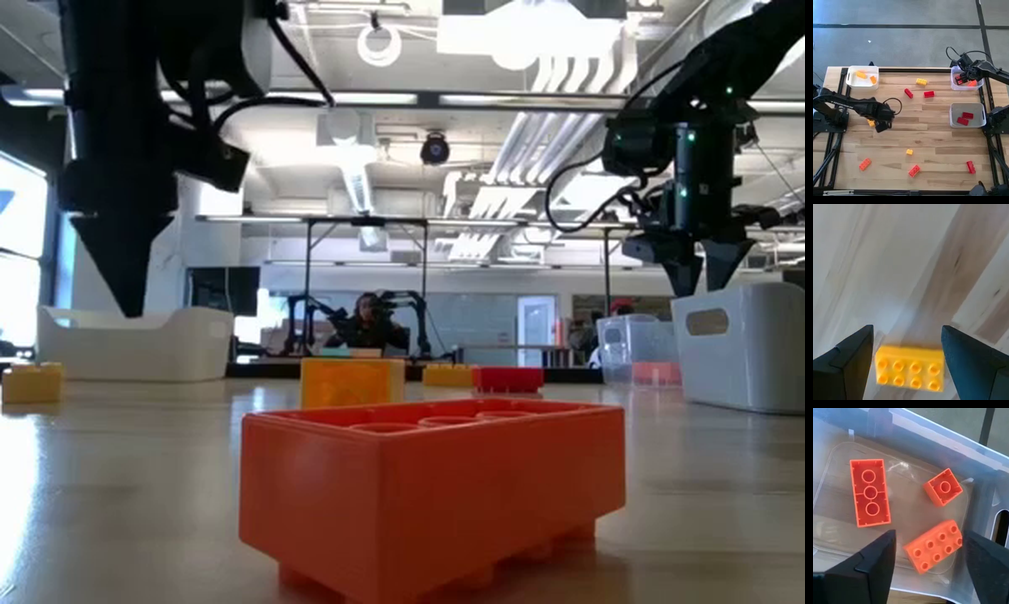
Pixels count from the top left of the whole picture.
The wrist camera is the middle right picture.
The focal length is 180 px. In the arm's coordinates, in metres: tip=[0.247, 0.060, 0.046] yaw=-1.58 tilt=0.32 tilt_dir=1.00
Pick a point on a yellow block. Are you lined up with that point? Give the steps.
Yellow block: pixel (908, 366)
Spot straight below the gripper: (923, 312)
Error right in the image ≈ -0.009 m
Error up in the image ≈ -0.047 m
Image right, in the arm's axes = (cos(yaw), sin(yaw)) = (cos(-1.58), sin(-1.58)) = (-0.009, -1.000)
Image up, in the arm's axes = (-sin(yaw), cos(yaw)) = (1.000, -0.009)
Move = error right × image right + error up × image up = -0.009 × (-0.009, -1.000) + (-0.047) × (1.000, -0.009) = (-0.047, 0.009) m
Target = tip + move = (0.247, 0.060) + (-0.047, 0.009) = (0.200, 0.069) m
Distance to move = √((-0.047)² + 0.009²) = 0.048 m
Lined up (within 0.02 m)? 0.048 ≥ 0.02, so no
